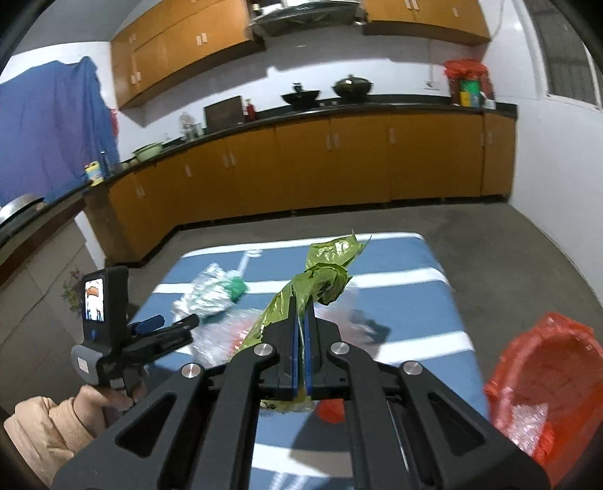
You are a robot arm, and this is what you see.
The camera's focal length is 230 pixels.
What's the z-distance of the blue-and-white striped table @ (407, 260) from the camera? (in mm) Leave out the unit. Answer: 367
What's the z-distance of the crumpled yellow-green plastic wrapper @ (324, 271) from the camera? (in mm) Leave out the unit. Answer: 126
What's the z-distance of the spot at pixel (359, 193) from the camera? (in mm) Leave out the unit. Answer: 1597
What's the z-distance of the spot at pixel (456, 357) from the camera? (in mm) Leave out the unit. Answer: 200
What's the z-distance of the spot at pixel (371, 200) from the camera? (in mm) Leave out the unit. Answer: 1607
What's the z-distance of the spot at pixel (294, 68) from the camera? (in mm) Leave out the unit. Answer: 1593
